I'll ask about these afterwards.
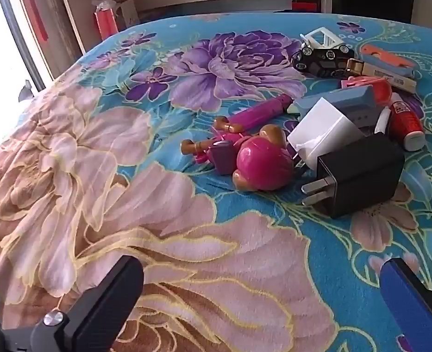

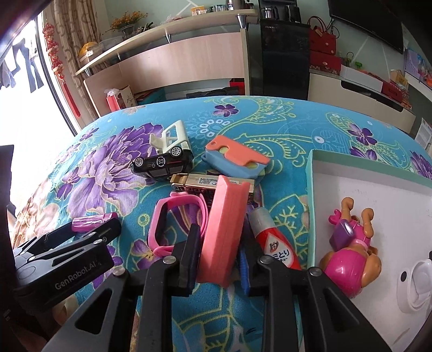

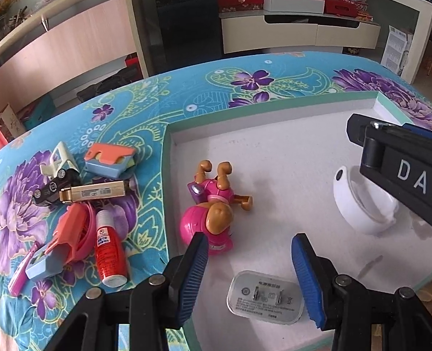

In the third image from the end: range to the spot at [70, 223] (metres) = 0.22
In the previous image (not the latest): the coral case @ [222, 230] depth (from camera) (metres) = 0.09
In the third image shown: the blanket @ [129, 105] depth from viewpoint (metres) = 0.32
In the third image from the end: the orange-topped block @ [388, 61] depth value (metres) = 0.27
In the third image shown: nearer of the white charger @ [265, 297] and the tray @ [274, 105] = white charger
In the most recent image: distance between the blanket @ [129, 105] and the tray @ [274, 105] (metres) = 0.23
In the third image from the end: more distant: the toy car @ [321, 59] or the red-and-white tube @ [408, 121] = toy car
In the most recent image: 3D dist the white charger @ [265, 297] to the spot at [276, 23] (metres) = 1.43
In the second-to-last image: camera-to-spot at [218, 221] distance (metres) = 0.09
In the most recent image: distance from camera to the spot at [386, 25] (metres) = 1.31
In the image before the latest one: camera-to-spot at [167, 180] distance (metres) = 0.19
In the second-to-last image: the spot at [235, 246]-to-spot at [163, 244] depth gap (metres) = 0.05
